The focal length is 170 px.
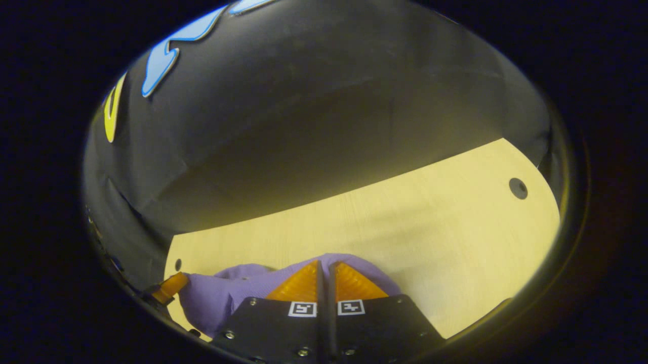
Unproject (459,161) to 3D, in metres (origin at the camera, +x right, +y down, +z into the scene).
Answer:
(0.268, -0.056, 0.239)

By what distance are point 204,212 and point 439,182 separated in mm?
493

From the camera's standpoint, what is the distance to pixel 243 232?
11.92 inches

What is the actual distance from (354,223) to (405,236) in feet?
0.260

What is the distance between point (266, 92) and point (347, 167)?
17.1 cm

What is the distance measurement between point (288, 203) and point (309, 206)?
43 mm

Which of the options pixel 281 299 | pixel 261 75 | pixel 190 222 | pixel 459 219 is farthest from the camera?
pixel 190 222

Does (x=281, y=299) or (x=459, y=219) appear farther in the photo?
(x=459, y=219)

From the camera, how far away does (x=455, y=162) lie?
0.242m

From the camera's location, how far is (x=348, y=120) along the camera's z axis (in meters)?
0.196

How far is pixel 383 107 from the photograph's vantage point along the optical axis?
18.3 cm

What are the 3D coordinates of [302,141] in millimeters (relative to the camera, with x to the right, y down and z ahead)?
(-30, -69, 213)

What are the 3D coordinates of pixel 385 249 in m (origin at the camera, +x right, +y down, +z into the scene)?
(0.078, 0.094, 0.189)

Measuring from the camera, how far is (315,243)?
0.233 meters

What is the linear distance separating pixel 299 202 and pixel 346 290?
232mm

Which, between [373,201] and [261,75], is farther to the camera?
[373,201]

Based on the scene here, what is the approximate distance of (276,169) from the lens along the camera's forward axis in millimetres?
244

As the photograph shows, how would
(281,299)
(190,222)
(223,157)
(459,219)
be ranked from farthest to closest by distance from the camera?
(190,222) → (223,157) → (459,219) → (281,299)

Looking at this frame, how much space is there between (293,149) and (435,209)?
229mm

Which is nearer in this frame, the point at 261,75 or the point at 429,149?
the point at 261,75

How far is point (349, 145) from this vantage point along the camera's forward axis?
0.740ft

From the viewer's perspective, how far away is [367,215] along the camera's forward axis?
239mm

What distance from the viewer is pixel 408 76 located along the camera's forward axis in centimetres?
14.6
